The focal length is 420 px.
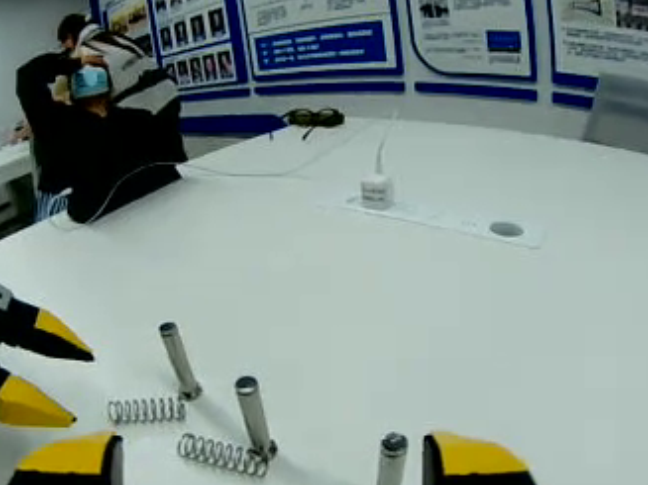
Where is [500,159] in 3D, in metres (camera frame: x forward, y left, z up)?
(0.726, -0.335, 0.154)

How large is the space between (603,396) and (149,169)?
2.478 ft

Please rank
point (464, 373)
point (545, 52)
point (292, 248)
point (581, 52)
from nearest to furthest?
1. point (464, 373)
2. point (292, 248)
3. point (581, 52)
4. point (545, 52)

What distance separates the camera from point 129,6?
3.363m

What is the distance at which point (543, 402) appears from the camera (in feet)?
0.749

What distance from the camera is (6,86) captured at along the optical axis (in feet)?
10.698

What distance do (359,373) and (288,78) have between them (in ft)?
9.063

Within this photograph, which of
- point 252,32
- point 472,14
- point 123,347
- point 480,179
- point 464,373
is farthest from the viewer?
point 252,32

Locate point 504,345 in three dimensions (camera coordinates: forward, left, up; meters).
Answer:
(0.284, -0.136, -0.076)

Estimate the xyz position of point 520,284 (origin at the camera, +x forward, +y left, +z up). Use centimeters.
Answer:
(35.2, -18.1, -3.7)

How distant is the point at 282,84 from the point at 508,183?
2483mm

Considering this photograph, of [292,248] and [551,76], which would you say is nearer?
[292,248]

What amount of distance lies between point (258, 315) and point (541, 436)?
24.0 centimetres

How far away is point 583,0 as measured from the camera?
143.7cm

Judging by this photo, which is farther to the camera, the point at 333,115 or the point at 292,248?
the point at 333,115

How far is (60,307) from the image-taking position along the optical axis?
1.217ft

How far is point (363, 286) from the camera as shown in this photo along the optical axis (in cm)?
37.6

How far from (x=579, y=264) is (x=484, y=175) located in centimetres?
29.6

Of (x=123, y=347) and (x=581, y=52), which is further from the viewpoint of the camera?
(x=581, y=52)

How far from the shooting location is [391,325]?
1.049 ft

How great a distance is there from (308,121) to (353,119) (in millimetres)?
160

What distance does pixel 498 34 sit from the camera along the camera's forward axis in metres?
1.792

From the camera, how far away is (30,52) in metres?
3.380
